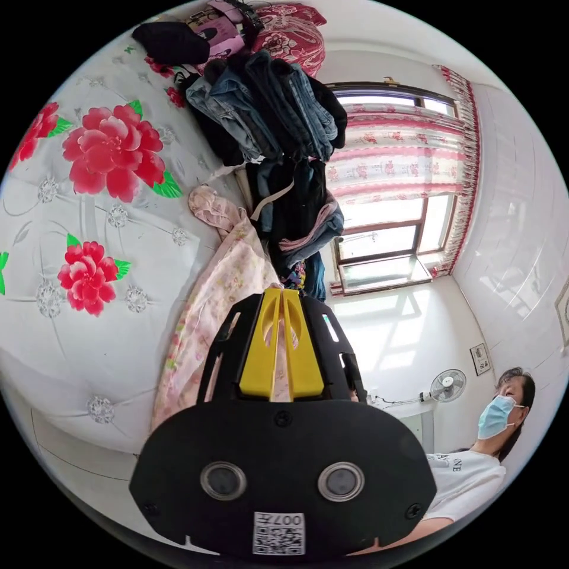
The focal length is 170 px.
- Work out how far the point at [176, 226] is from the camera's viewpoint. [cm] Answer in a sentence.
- That's 22.9 centimeters.
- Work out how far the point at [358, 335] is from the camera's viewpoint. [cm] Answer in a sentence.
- That's 216.5 centimeters.
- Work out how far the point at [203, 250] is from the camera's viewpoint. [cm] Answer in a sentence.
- That's 29.2 centimeters.
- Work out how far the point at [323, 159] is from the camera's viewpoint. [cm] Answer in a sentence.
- That's 40.5 centimeters.
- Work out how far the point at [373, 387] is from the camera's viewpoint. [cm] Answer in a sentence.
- That's 168.3 centimeters.
